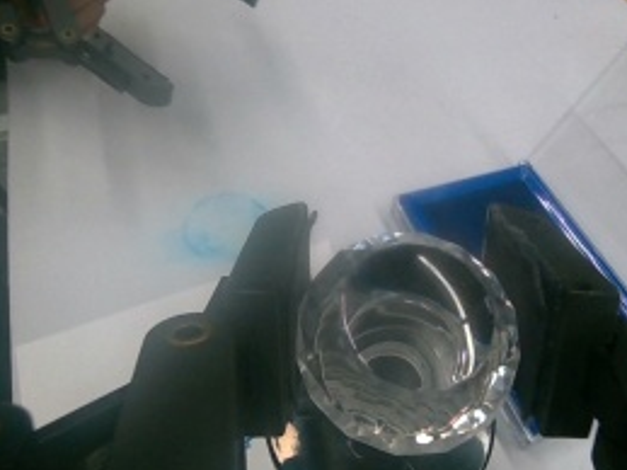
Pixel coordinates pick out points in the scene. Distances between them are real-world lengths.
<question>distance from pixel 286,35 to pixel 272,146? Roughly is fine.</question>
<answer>About 12 cm</answer>
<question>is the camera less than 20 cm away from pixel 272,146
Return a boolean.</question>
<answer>False</answer>
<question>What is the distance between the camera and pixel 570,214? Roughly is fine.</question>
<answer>About 30 cm</answer>
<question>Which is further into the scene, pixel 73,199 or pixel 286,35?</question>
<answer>Pixel 286,35</answer>
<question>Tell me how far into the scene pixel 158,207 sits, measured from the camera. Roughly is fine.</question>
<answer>About 29 cm</answer>
